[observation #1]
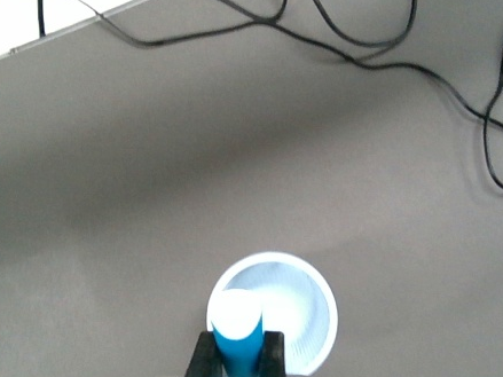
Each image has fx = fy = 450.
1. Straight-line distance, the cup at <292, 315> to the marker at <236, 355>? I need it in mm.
259 mm
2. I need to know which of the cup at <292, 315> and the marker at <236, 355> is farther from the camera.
the cup
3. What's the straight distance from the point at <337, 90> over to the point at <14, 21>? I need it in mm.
325 mm
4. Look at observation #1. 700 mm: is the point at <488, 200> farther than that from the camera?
nope
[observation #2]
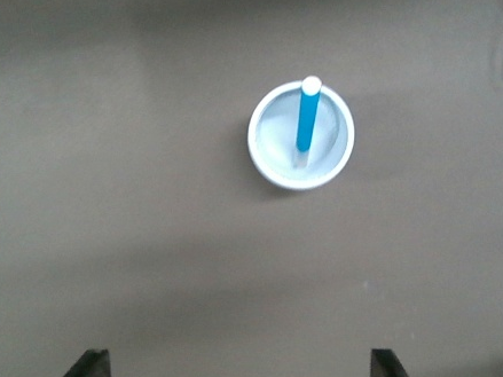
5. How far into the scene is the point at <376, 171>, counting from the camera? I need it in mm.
479 mm
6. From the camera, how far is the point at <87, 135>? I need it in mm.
485 mm
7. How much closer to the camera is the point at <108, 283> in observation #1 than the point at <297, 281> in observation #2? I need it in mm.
99 mm
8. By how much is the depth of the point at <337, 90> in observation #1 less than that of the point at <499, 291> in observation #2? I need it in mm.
70 mm
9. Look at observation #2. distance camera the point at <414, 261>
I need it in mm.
493 mm
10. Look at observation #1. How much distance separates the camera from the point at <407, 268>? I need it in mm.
397 mm
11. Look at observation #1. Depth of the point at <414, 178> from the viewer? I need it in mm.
409 mm
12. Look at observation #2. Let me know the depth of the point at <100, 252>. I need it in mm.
506 mm
